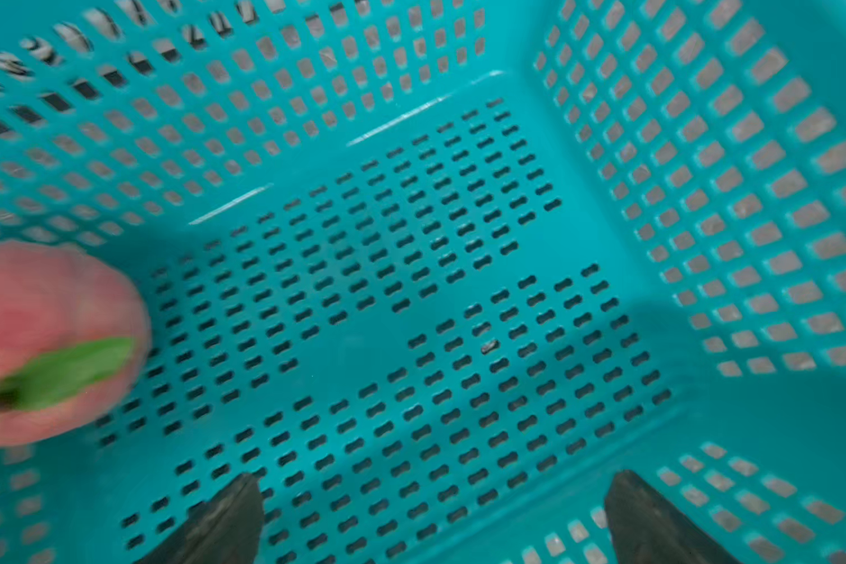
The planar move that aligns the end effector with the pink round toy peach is 14.9 cm to the left and 0.8 cm up.
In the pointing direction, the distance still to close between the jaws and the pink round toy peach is 4.7 cm.
